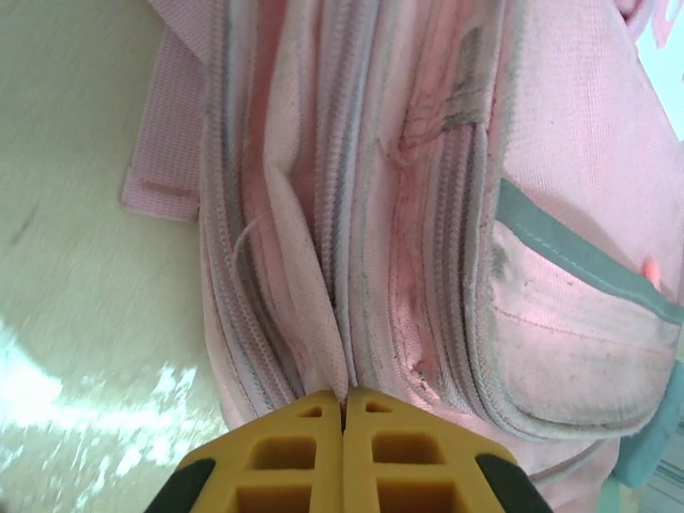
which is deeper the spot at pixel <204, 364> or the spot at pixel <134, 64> The spot at pixel <204, 364>.
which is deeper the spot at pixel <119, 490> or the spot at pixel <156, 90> The spot at pixel <119, 490>.
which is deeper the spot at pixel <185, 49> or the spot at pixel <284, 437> The spot at pixel <185, 49>.
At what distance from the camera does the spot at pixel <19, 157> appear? Approx. 128 millimeters.
